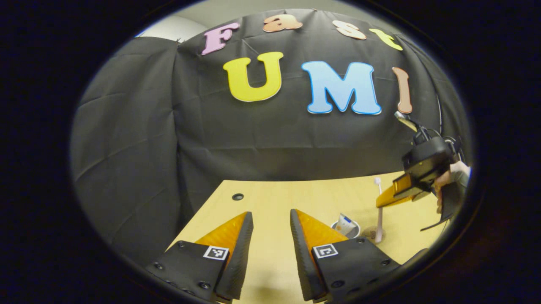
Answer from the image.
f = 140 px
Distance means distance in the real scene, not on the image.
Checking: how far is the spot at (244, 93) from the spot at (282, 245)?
79.3 cm
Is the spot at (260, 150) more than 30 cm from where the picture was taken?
yes
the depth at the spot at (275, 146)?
71.2 cm
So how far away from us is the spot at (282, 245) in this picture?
33.5 cm
